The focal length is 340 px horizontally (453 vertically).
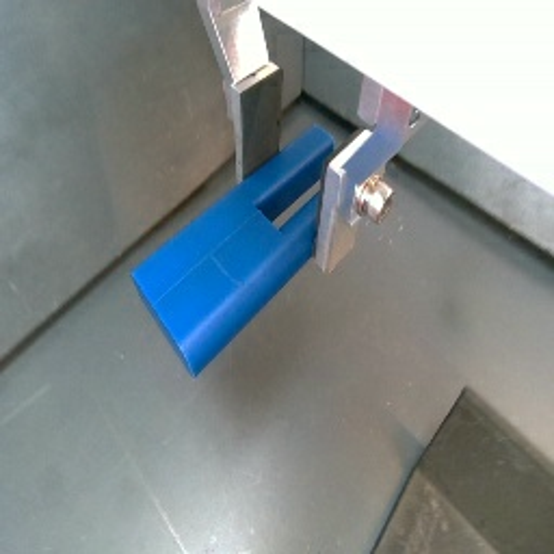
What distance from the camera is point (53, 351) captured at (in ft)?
0.71

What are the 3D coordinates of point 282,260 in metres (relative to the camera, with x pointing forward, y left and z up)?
(0.133, -0.005, 0.005)

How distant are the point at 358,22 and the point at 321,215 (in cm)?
5.6

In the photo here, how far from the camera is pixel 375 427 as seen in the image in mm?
189

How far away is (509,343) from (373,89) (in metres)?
0.17

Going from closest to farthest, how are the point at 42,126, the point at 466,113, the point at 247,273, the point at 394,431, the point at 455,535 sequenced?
the point at 466,113, the point at 247,273, the point at 455,535, the point at 394,431, the point at 42,126

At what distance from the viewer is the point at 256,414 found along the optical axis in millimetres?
194

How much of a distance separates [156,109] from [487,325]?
251 mm

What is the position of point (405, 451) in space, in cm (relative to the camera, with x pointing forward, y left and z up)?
(18.3, -7.3, -7.0)

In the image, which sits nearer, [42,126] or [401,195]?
[42,126]

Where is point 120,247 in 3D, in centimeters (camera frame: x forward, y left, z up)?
(23.8, 10.6, 1.7)

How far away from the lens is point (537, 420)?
187mm

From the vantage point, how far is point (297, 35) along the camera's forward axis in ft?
1.00

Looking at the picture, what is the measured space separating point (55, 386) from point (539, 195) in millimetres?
325

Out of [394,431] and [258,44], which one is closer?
[258,44]

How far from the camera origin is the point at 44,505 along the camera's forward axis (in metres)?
0.18

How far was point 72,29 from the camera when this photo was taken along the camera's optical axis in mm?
216

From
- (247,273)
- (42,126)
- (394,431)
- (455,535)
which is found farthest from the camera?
(42,126)

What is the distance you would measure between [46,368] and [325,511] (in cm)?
17.9

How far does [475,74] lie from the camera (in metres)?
0.06

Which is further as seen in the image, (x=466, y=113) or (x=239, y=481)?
(x=239, y=481)

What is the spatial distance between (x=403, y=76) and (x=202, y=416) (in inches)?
6.60

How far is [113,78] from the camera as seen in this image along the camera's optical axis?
0.23m
